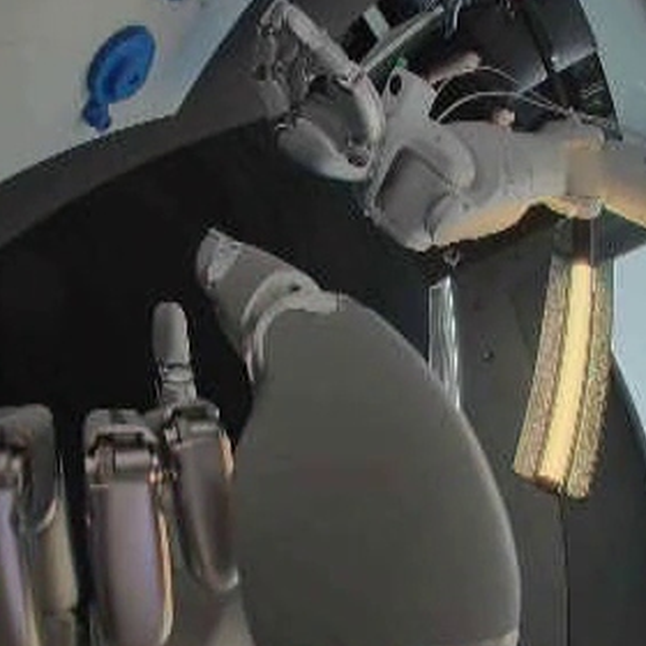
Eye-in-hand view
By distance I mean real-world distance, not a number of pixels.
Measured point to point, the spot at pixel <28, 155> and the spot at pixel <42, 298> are 14.2 cm apart.
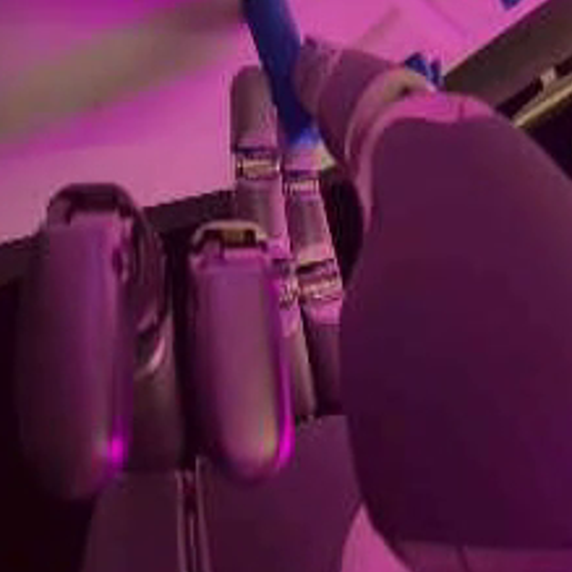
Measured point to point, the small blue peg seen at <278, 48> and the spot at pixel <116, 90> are 7.5 cm apart.
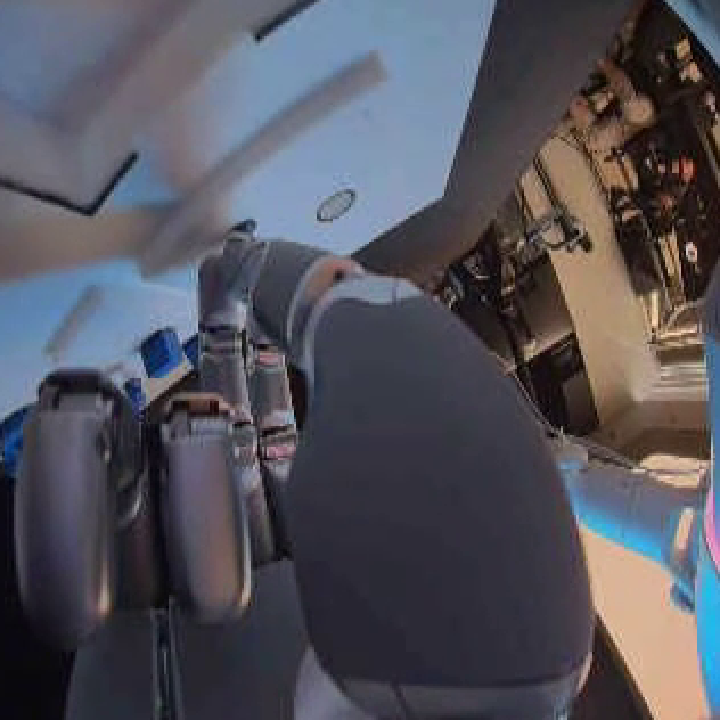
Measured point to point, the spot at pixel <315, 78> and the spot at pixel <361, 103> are 2.0 cm apart.
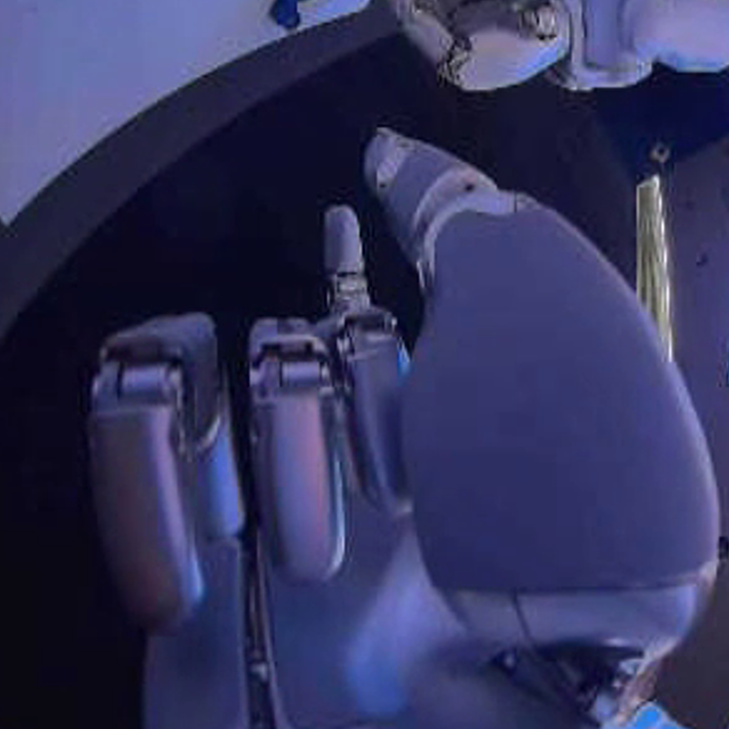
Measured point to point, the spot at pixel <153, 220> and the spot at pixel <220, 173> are 8.3 cm apart.
